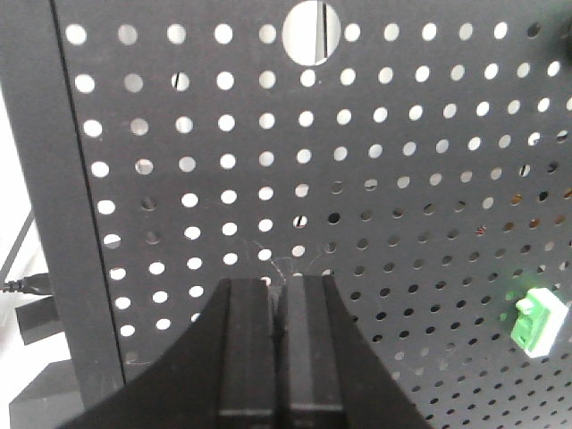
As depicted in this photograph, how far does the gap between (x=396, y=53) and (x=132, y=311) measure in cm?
15.7

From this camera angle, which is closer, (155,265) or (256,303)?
(256,303)

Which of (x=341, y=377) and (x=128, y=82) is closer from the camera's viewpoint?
(x=341, y=377)

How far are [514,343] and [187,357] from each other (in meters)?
0.265

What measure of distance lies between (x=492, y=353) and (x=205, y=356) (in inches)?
9.99

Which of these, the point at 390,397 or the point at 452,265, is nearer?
the point at 390,397

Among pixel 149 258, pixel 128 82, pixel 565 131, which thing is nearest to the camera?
pixel 128 82

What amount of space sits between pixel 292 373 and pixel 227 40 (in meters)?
0.121

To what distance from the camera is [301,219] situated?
201 mm

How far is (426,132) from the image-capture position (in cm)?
19.2

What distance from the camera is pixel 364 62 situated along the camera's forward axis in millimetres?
173

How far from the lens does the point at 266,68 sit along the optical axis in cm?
16.6

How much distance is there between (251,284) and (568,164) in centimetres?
19.3

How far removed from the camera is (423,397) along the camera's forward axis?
0.903ft

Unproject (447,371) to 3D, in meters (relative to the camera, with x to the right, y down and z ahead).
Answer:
(0.104, 0.107, 0.270)

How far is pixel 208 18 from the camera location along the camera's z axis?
0.155 metres

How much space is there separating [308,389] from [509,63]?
17.2 cm

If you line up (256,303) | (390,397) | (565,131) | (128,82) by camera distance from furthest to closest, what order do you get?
(565,131) > (128,82) > (256,303) > (390,397)

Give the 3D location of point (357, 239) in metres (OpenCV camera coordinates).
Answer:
(0.039, 0.021, 0.209)

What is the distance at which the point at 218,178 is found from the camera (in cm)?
18.0

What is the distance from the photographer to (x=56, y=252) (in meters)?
0.179

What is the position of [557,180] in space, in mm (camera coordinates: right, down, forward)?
(141, -8, 222)

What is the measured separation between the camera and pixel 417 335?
9.76 inches
